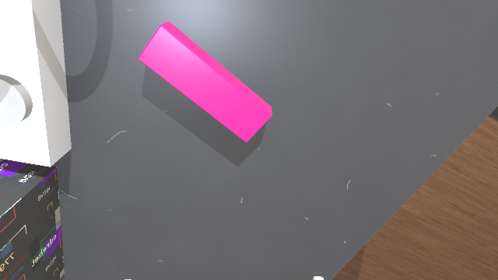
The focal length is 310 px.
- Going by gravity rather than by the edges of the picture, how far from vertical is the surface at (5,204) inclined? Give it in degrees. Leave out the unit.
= 0
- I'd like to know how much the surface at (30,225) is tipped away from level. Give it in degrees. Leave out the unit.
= 90
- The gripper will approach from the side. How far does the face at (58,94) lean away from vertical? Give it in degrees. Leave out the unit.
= 0
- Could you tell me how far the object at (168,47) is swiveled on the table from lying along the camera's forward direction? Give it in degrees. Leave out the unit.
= 53
